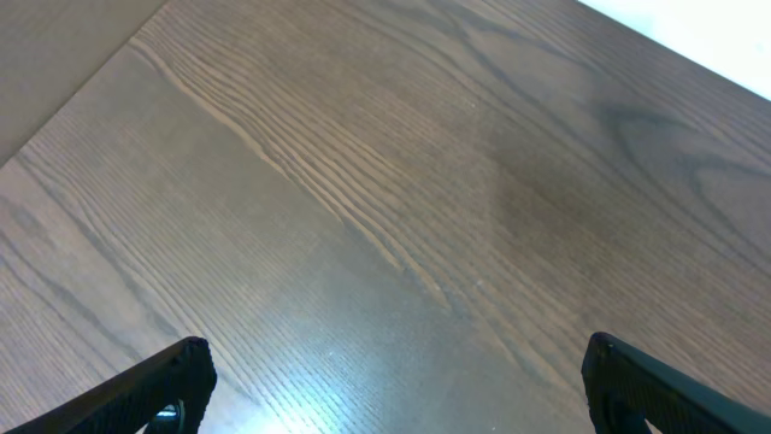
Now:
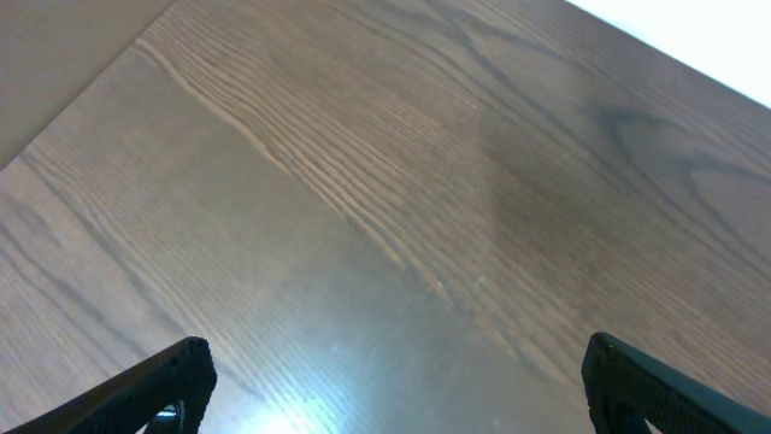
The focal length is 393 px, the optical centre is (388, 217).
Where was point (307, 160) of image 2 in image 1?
[303, 161]
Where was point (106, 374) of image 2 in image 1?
[101, 377]
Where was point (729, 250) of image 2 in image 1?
[735, 252]
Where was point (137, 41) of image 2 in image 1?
[132, 41]
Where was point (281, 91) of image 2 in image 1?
[276, 90]
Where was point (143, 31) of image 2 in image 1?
[138, 31]
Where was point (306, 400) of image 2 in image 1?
[302, 405]
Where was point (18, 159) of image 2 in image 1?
[13, 160]
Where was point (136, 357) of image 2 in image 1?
[131, 360]
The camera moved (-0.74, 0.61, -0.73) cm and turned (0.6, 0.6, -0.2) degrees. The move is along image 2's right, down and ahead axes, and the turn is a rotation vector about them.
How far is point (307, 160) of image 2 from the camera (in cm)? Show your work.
Same point in image 1: (303, 161)
Lens distortion: small
Corrected for the turn = (303, 161) rotated by (-0.6, -0.6, 0.2) degrees = (299, 165)
Parallax in x = 299 - 307 = -8 px, too small to triangulate
Estimated depth ≈ 43.1 cm
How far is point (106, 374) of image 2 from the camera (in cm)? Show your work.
Same point in image 1: (101, 377)
Lens distortion: small
Corrected for the turn = (101, 377) rotated by (-0.6, -0.6, 0.2) degrees = (93, 382)
Parallax in x = 93 - 106 = -13 px
Pixels from centre = 93 - 388 = -295 px
Depth = (focal length · move right - pixels from centre · move ahead) / parallax = (393 · (-0.74) - (-295) · (-0.73)) / (-13) = (-290.82 - 215.35) / (-13) = -506.17 / (-13) = 38.9 cm
